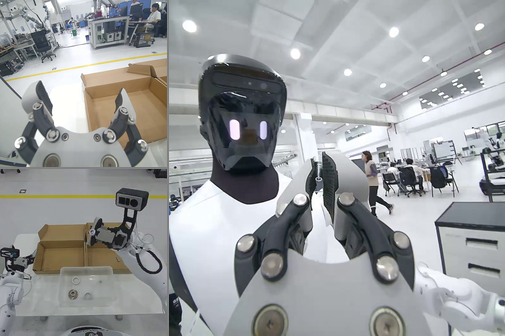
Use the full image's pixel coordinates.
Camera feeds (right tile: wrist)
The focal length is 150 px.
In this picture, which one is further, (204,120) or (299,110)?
(299,110)

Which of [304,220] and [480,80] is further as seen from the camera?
[480,80]

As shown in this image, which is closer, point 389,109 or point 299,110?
point 299,110

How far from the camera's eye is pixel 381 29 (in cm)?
339.2

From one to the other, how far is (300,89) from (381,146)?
3845 mm

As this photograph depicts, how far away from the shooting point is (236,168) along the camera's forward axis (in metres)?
0.31

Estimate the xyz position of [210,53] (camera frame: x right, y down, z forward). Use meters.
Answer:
(-2.761, -2.506, 2.971)

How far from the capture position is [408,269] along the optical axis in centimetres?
6.3

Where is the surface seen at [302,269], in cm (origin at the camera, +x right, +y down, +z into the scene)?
(-1.4, 3.9, 5.9)

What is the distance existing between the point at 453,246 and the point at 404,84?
6.40m

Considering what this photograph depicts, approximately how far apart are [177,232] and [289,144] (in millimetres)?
5500

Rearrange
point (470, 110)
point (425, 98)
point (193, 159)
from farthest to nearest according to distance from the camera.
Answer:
point (425, 98), point (470, 110), point (193, 159)

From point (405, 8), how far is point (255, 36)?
10.898 ft

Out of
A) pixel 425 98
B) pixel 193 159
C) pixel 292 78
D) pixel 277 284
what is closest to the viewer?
pixel 277 284

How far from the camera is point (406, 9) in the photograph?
3022 mm

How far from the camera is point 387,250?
0.06 meters

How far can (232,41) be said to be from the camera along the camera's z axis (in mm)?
2904

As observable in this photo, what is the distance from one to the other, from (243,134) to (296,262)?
0.29 metres

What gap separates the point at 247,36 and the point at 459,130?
6.95 metres

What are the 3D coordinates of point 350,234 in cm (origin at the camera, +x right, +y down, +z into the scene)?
(0.7, 3.8, 8.8)

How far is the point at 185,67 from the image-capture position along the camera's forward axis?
301.3cm

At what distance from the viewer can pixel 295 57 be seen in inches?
143.04

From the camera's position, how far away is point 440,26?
11.625 ft
